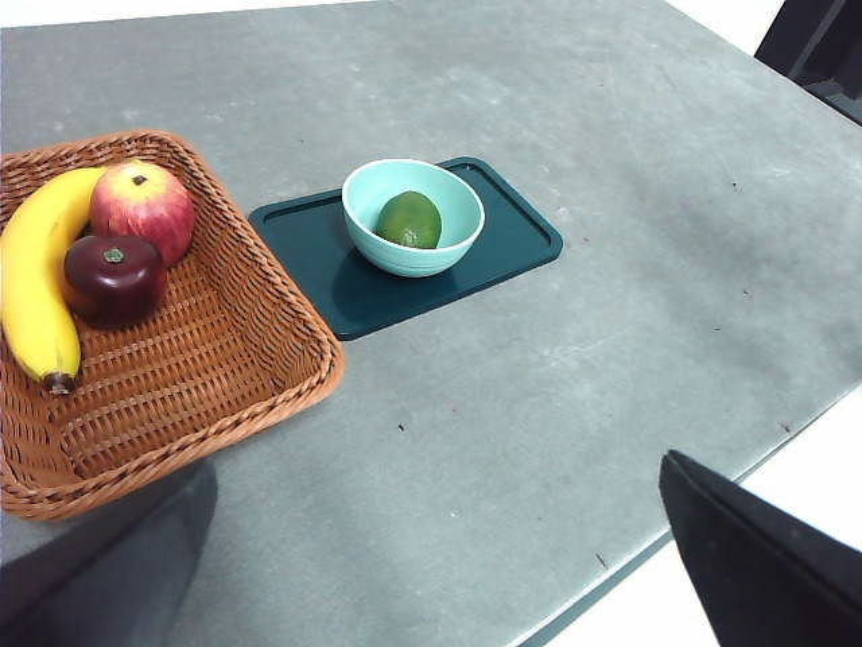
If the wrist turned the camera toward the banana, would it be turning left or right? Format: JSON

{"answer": "left"}

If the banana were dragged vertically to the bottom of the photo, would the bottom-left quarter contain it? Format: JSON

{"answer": "yes"}

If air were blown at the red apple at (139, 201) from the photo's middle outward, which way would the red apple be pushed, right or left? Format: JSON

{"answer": "left"}

